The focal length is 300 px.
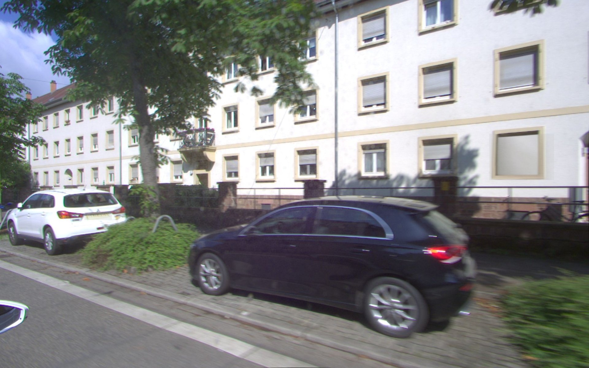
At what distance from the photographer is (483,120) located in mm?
11786

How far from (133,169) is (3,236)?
49.5 ft

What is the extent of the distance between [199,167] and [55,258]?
14.0 m

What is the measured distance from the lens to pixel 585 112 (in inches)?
403

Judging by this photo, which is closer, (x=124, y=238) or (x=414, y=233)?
(x=414, y=233)

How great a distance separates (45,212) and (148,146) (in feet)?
11.5

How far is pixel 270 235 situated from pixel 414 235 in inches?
71.6

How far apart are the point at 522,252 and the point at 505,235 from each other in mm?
429

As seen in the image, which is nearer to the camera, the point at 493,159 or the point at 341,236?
the point at 341,236

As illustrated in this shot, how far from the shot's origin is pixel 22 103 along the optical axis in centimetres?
1304

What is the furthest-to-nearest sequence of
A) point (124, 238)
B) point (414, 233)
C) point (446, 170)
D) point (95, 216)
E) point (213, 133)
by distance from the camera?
point (213, 133), point (446, 170), point (95, 216), point (124, 238), point (414, 233)

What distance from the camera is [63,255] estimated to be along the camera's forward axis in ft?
24.5

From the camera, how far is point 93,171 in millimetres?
28351

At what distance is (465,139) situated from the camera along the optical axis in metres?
12.1

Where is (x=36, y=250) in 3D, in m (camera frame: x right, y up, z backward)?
(-6.93, -1.57, -8.09)

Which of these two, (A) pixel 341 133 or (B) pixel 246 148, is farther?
(B) pixel 246 148

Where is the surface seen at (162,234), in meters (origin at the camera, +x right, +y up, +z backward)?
(-2.88, -0.94, -6.54)

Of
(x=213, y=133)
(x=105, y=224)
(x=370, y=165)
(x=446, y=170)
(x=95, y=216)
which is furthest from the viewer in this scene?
(x=213, y=133)

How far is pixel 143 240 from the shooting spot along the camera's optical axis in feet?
20.1

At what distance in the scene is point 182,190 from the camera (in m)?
14.8

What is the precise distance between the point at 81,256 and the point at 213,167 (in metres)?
13.2

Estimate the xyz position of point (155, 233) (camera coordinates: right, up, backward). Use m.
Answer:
(-2.96, -0.91, -6.40)

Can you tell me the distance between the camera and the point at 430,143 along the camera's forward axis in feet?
42.4
